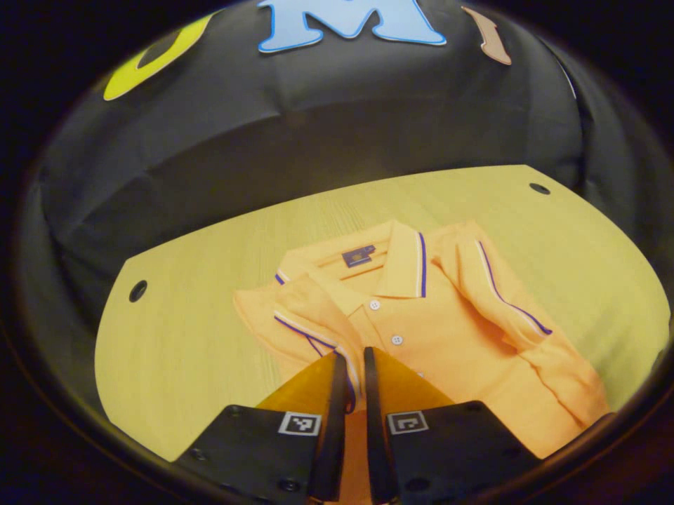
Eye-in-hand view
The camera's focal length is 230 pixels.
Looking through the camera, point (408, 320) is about 0.196 m away.
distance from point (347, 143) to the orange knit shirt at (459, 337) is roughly 0.424 m
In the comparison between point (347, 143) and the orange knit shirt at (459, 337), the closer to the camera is the orange knit shirt at (459, 337).
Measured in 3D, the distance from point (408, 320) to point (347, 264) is 0.108 m.
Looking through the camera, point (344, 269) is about 0.263 m away.
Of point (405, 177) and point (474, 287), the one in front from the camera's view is point (474, 287).
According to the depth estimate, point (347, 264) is 0.268 m from the camera.
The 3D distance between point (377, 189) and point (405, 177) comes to 0.090 m.
